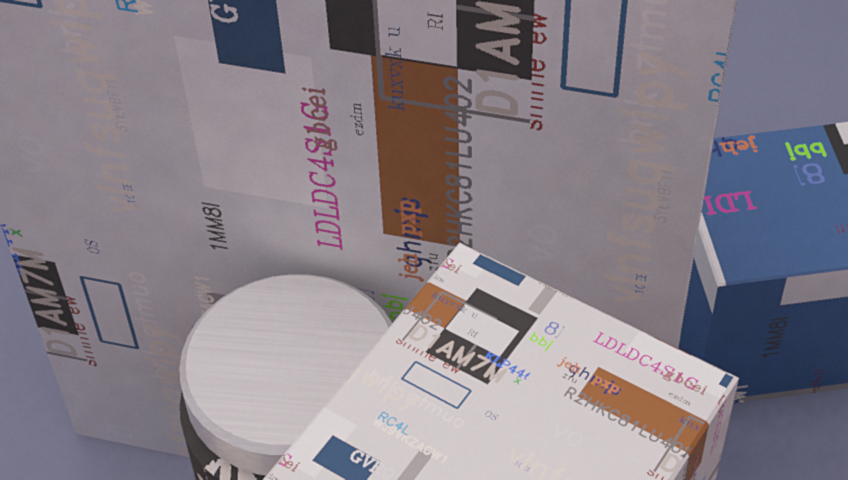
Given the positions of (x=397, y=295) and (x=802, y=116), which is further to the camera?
(x=802, y=116)

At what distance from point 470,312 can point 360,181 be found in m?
0.090

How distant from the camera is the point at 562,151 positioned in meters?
0.388

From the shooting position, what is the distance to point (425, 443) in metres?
0.315

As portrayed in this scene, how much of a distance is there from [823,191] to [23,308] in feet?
0.997

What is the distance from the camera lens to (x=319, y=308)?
0.438 meters

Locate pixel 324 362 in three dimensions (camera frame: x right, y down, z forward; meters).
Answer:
(-0.027, 0.034, 0.425)

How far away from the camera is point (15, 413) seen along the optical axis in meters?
0.571

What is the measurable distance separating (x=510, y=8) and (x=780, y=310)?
0.210m

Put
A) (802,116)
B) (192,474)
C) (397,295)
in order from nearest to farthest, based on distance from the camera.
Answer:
1. (397,295)
2. (192,474)
3. (802,116)

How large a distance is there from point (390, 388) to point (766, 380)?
0.873 ft

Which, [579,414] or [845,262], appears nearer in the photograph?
[579,414]

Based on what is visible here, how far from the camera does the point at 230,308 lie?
1.438ft

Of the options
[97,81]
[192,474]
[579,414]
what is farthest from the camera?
[192,474]

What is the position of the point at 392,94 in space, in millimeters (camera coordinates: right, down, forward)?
(-8, -36, 388)

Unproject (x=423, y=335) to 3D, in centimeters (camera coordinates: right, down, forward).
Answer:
(0.0, 2.1, 33.3)

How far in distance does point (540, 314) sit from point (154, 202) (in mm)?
153

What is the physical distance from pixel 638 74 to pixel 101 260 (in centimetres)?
19.2

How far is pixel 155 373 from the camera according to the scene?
51.8cm

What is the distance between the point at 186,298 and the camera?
1.573 feet

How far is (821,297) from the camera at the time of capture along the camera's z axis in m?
0.521

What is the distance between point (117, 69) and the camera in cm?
40.6
